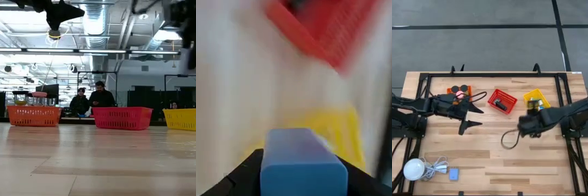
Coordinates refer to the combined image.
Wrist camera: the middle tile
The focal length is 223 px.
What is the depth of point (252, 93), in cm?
25.6
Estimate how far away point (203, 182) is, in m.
0.249
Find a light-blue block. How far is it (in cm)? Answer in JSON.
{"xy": [303, 177], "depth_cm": 7.0}
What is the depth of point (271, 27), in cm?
24.9
